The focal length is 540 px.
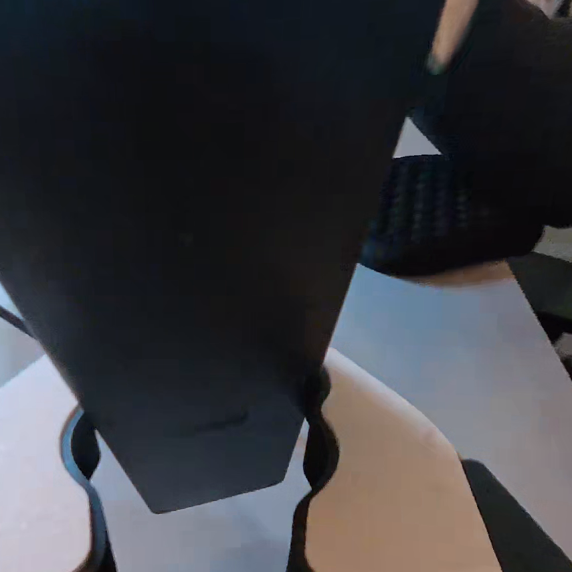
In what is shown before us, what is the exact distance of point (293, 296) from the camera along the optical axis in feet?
0.262

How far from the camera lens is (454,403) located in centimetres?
31.0

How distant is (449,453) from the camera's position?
0.309 ft

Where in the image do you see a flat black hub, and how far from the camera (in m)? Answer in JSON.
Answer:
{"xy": [151, 93], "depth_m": 0.049}

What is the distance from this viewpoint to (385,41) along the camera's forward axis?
5.4cm

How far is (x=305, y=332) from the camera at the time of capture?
90mm

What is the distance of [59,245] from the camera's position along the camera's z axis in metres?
0.059

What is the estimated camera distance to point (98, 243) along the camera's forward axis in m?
0.060
